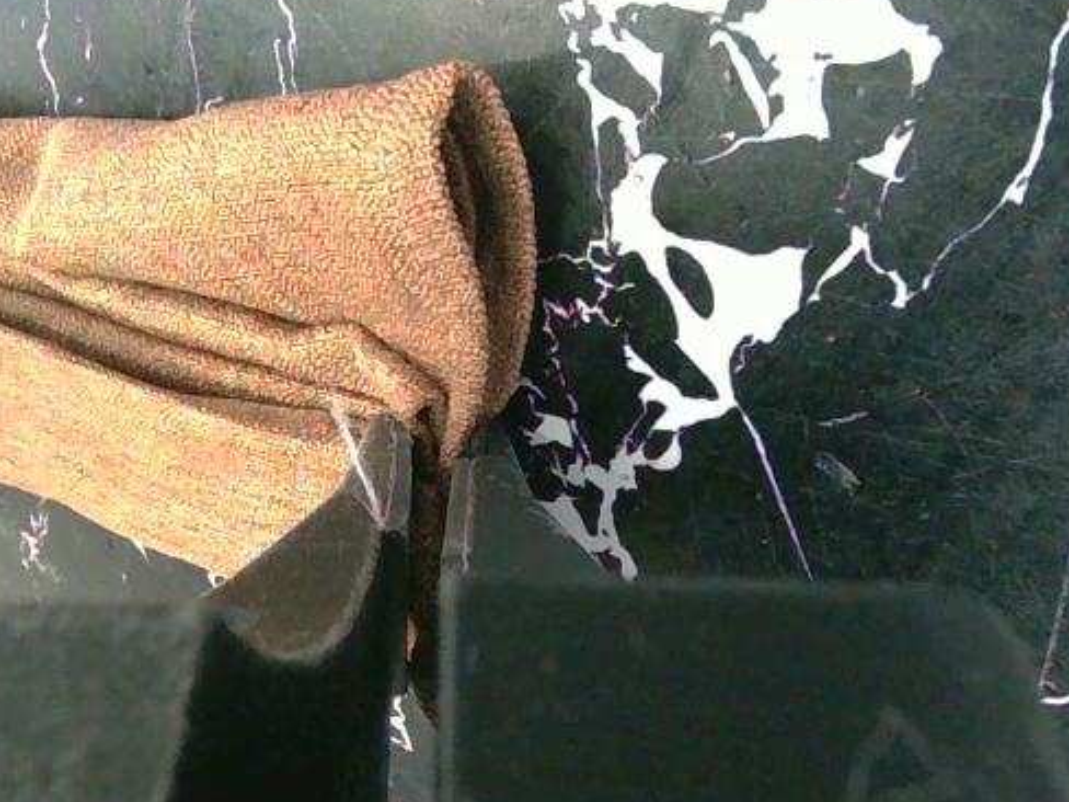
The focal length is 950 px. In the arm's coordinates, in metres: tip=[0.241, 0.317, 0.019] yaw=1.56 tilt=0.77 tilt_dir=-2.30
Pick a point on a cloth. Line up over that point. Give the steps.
Cloth: pixel (93, 301)
Spot straight below the gripper: (467, 423)
Offset right in the image ≈ -0.067 m
Offset up in the image ≈ 0.013 m
Image right, in the arm's axes = (cos(yaw), sin(yaw)) = (cos(1.56), sin(1.56)) = (0.011, 1.000)
Image up, in the arm's axes = (-sin(yaw), cos(yaw)) = (-1.000, 0.011)
Move = offset right × image right + offset up × image up = -0.067 × (0.011, 1.000) + 0.013 × (-1.000, 0.011) = (-0.014, -0.067) m
New position = tip + move = (0.241, 0.317) + (-0.014, -0.067) = (0.227, 0.250) m
Distance to move = √((-0.014)² + (-0.067)²) = 0.068 m
Lined up to begin with (within 0.02 m)? 0.068 ≥ 0.02, so no
